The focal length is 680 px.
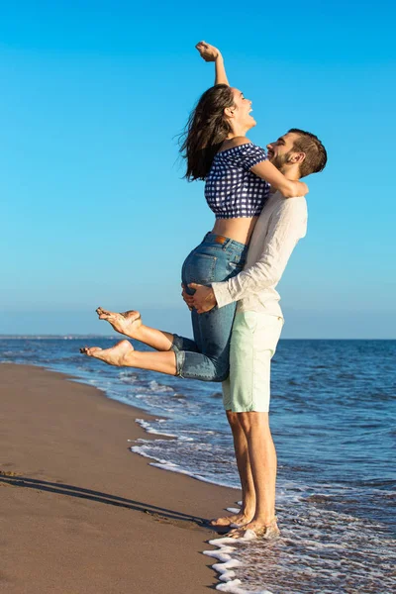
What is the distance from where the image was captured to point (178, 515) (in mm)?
4086

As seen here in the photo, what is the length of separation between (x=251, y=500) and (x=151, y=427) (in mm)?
4573

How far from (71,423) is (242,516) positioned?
457cm

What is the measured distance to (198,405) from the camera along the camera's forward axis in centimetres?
1155

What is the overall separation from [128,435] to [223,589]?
4.80 meters

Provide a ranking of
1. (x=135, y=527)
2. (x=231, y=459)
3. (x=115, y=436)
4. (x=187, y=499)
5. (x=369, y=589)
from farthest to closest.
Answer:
1. (x=115, y=436)
2. (x=231, y=459)
3. (x=187, y=499)
4. (x=135, y=527)
5. (x=369, y=589)

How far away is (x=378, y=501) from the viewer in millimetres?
4871

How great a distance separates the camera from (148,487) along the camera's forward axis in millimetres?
4762

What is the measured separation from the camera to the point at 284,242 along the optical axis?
141 inches

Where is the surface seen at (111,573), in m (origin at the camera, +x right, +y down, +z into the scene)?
(-0.36, 1.14, 2.80)

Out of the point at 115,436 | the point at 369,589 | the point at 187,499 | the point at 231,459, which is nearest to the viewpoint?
the point at 369,589

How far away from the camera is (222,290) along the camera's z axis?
11.8 feet

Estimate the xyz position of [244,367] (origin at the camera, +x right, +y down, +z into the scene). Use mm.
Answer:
(249, 382, 3676)

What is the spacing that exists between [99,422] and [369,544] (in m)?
5.24

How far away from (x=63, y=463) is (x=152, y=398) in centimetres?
743

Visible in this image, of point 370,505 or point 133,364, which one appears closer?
point 133,364

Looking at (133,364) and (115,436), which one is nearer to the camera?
(133,364)

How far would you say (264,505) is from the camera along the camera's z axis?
145 inches

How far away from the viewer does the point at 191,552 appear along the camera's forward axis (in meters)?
3.26

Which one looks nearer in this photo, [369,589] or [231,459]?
[369,589]

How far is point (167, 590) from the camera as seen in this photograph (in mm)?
2705

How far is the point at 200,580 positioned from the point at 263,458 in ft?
3.05

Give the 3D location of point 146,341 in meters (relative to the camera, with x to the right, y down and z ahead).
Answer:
(-0.29, 0.24, 3.77)
